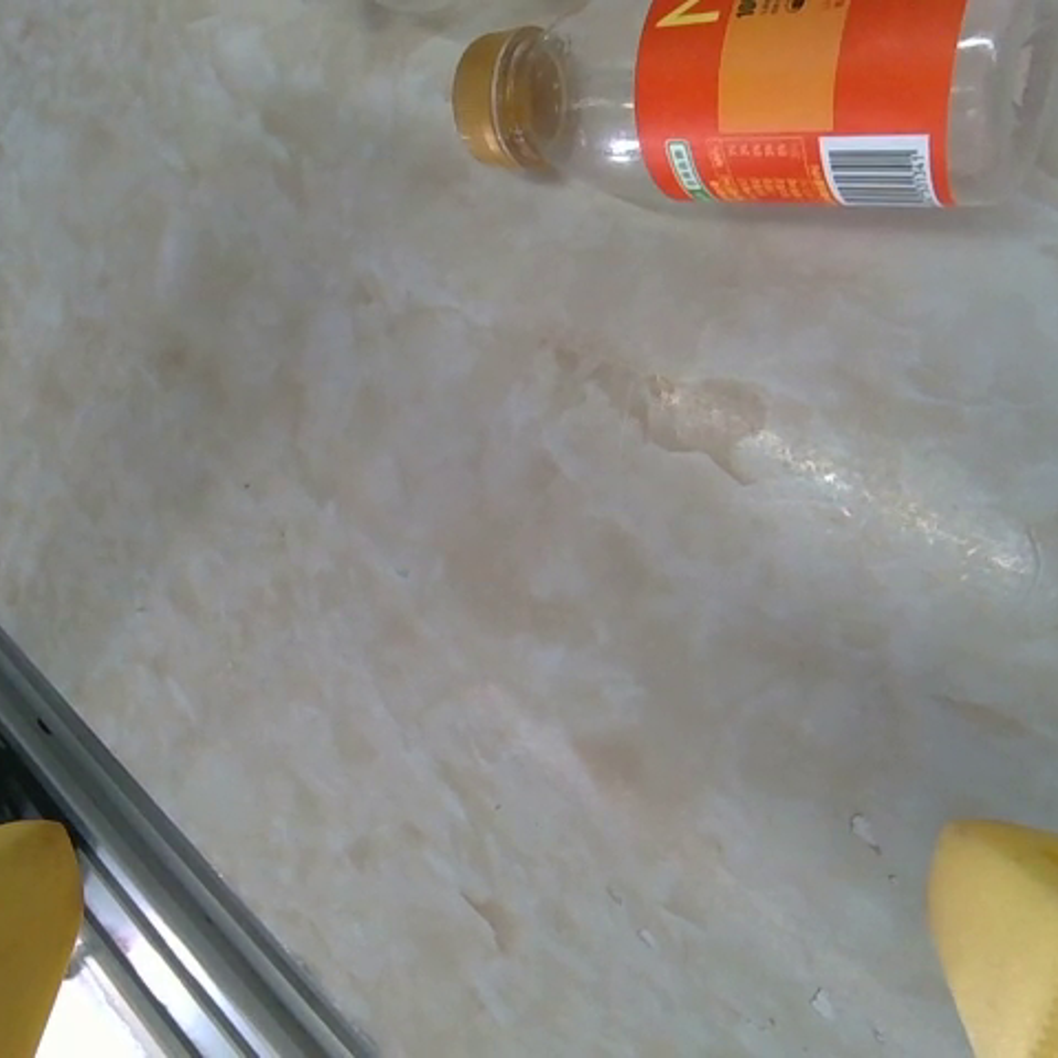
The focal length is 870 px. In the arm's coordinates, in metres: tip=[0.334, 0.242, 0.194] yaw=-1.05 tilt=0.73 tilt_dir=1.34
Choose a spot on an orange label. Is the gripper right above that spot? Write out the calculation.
Orange label: pixel (770, 100)
Going straight down, the gripper lands at: (850, 672)
Gap right in the picture ≈ -0.002 m
Gap up in the picture ≈ 0.139 m
Picture right, in the arm's axes = (cos(yaw), sin(yaw)) = (cos(-1.05), sin(-1.05)) = (0.498, -0.867)
Picture up, in the arm's axes = (-sin(yaw), cos(yaw)) = (0.867, 0.498)
Move = gap right × picture right + gap up × picture up = -0.002 × (0.498, -0.867) + 0.139 × (0.867, 0.498) = (0.120, 0.071) m
Target = tip + move = (0.334, 0.242) + (0.120, 0.071) = (0.454, 0.313) m
Distance to move = √(0.120² + 0.071²) = 0.139 m
Lined up (within 0.02 m)? 0.139 ≥ 0.02, so no
